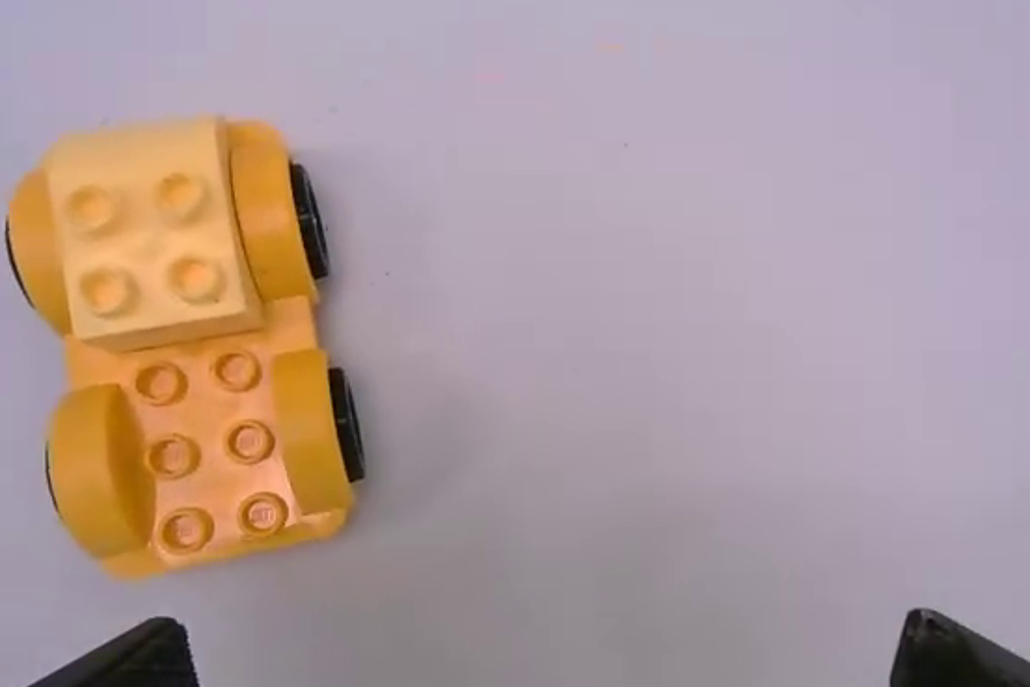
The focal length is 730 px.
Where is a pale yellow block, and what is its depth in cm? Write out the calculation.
Location: (155, 269)
Edges: (133, 128), (171, 342)
Apparent size = sqrt((171 - 133)^2 + (342 - 128)^2) = 217 px
Physical size ≈ 4.3 cm
Depth = focal length * physical size / apparent size = 730 * 4.3 / 217 = 14.5 cm
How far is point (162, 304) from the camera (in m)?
0.14
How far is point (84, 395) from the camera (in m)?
0.15
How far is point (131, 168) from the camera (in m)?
0.14
